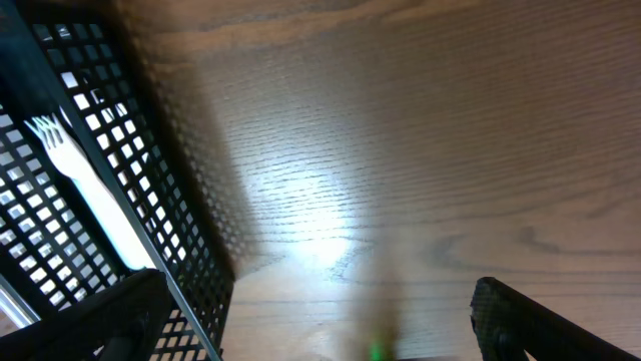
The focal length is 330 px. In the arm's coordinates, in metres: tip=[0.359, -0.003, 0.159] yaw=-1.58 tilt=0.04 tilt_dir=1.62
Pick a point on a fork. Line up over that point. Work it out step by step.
Fork: at (65, 153)
Where the gripper would land: (328, 131)
Error right in the picture: about -0.208 m
Error up in the picture: about -0.017 m
Picture right, in the arm's axes = (cos(yaw), sin(yaw)) = (cos(-1.58), sin(-1.58)) = (-0.009, -1.000)
Picture up, in the arm's axes = (-sin(yaw), cos(yaw)) = (1.000, -0.009)
Move = error right * picture right + error up * picture up = -0.208 * (-0.009, -1.000) + (-0.017) * (1.000, -0.009) = (-0.015, 0.208) m
New position = tip + move = (0.359, -0.003) + (-0.015, 0.208) = (0.344, 0.205) m
Distance to move = sqrt((-0.015)^2 + 0.208^2) = 0.209 m
Lined up before moving (within 0.02 m)? 0.209 >= 0.02, so no
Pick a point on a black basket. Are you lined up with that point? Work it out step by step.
Black basket: at (74, 49)
Where the gripper would land: (328, 131)
Error right in the picture: about -0.145 m
Error up in the picture: about 0.063 m
Picture right, in the arm's axes = (cos(yaw), sin(yaw)) = (cos(-1.58), sin(-1.58)) = (-0.009, -1.000)
Picture up, in the arm's axes = (-sin(yaw), cos(yaw)) = (1.000, -0.009)
Move = error right * picture right + error up * picture up = -0.145 * (-0.009, -1.000) + 0.063 * (1.000, -0.009) = (0.064, 0.144) m
New position = tip + move = (0.359, -0.003) + (0.064, 0.144) = (0.423, 0.141) m
Distance to move = sqrt(0.064^2 + 0.144^2) = 0.158 m
Lined up (within 0.02 m)? 0.158 >= 0.02, so no
